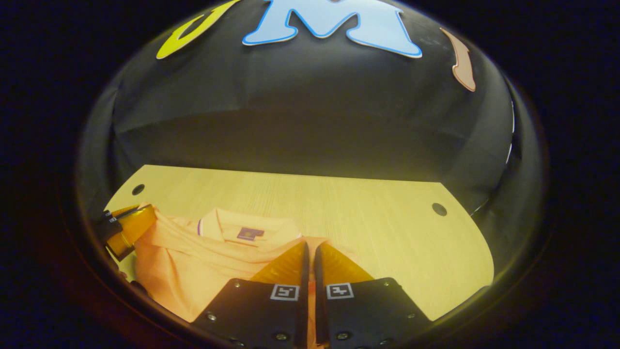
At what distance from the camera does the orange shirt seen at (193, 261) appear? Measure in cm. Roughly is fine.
About 14 centimeters.
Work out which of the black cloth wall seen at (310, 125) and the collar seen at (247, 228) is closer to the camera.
The collar.
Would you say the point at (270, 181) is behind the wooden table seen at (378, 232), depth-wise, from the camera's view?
Yes.
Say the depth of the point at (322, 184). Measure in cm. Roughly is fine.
About 34 centimeters.
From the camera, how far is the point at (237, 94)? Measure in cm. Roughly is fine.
About 23 centimeters.
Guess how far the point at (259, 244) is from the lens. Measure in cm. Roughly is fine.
About 20 centimeters.
